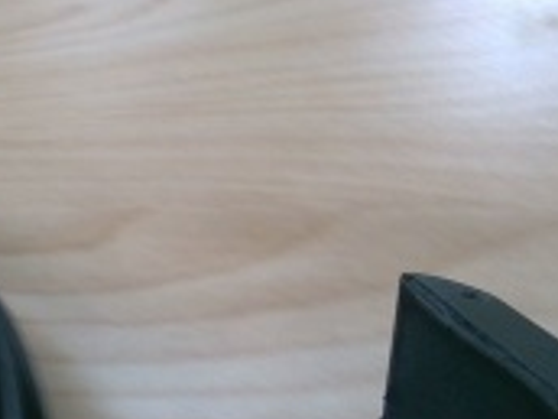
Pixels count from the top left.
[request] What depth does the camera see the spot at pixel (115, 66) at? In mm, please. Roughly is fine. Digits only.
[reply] 234
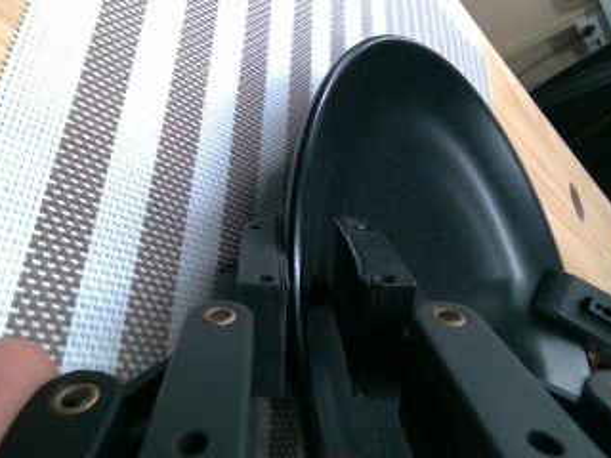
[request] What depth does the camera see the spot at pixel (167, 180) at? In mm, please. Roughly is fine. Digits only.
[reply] 106
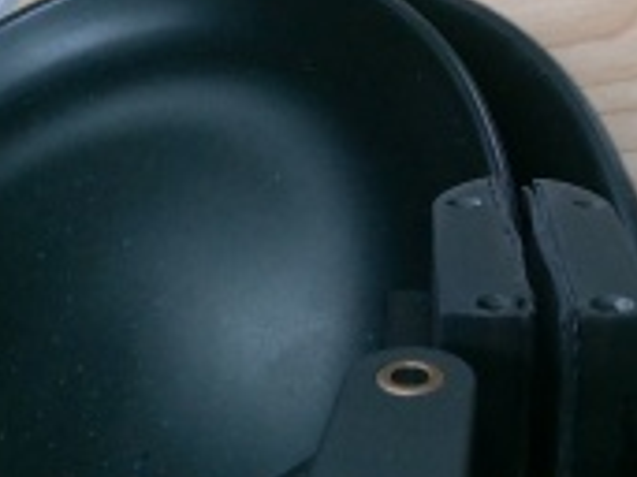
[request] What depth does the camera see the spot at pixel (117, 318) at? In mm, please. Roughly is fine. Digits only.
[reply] 190
